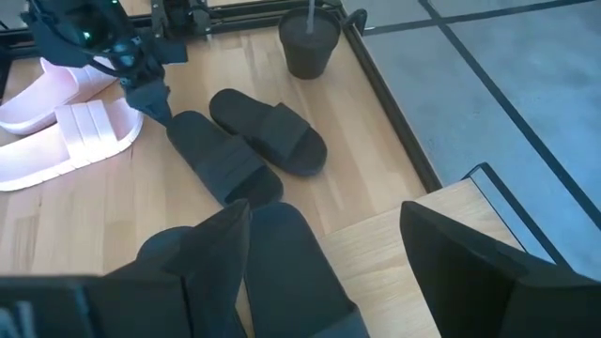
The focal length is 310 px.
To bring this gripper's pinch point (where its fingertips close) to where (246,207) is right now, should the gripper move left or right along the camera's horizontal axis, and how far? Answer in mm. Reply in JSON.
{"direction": "left", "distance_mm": 29}

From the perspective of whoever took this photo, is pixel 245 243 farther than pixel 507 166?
No

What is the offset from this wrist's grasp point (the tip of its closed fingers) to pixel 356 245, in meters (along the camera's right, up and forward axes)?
(0.049, -0.066, 0.224)

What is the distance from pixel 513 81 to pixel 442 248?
244.1 centimetres

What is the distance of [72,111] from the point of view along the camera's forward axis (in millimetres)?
500

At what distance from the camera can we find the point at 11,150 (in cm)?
48.9

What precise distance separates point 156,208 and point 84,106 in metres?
0.216

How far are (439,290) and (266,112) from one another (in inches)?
19.30

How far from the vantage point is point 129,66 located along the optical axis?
43.3 cm

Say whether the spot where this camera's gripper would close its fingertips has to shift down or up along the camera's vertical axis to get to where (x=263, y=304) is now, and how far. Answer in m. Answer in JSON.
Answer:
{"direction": "down", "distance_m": 0.101}

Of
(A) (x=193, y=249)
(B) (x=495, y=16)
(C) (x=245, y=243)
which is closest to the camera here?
(A) (x=193, y=249)

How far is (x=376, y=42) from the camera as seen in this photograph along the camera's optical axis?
6.875 feet

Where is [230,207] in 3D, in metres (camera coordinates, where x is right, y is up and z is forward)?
(-0.023, -0.013, 0.099)

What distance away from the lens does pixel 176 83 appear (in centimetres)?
62.2

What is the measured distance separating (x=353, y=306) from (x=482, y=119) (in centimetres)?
191.6

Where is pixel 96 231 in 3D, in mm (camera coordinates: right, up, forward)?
(-313, -97, 461)

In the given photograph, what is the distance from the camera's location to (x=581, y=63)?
2.142m

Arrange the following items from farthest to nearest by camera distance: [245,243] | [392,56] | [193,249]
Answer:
[392,56] → [245,243] → [193,249]

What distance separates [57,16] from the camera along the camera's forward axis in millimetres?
344

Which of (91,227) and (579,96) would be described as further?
(579,96)

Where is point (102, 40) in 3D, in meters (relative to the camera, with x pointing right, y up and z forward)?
(-0.254, 0.162, 0.386)

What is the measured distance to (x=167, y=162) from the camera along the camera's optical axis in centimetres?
52.8

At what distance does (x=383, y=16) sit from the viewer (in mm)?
2253

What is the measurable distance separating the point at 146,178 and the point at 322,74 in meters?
0.402

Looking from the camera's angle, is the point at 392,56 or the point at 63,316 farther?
the point at 392,56

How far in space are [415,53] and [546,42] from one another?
105.9cm

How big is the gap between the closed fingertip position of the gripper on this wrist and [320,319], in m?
0.186
